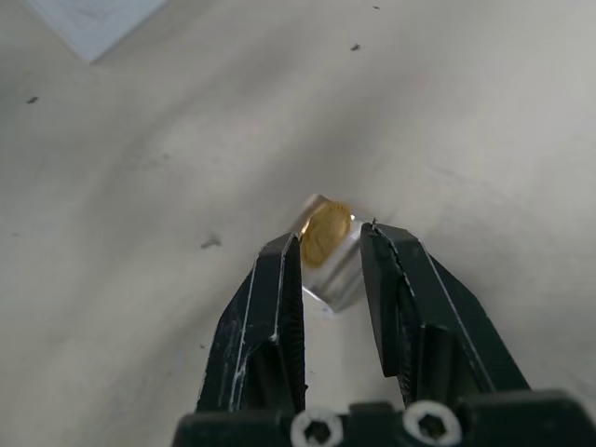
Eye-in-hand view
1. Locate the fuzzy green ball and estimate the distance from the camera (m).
no fuzzy green ball visible
